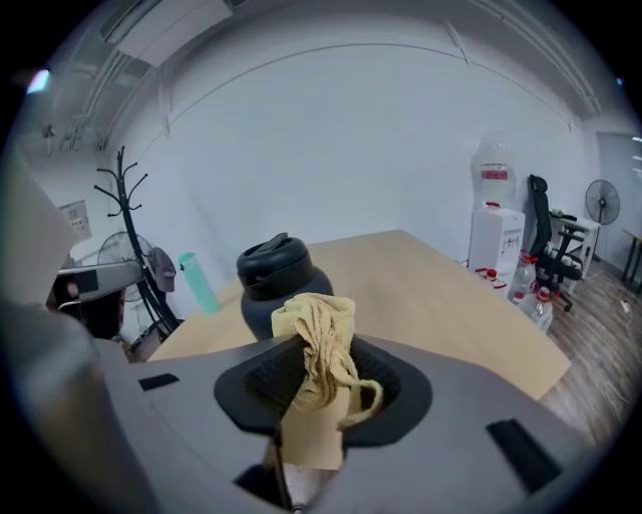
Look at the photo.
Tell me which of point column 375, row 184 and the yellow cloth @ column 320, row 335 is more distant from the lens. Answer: The farther one is point column 375, row 184.
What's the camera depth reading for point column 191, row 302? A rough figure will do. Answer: Point column 191, row 302 sits about 54 inches away.
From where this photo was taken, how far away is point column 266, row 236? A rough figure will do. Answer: Maybe 46 inches.
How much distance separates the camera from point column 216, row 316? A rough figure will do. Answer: Point column 216, row 316 sits about 18 inches away.
